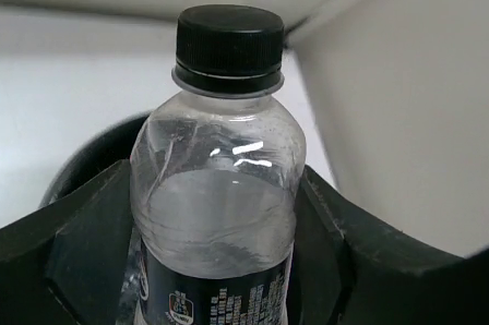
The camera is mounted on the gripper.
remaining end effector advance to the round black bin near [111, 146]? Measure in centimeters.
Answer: 9.8 cm in the pointing direction.
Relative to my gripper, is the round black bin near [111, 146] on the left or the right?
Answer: For the round black bin near [111, 146], it's left.
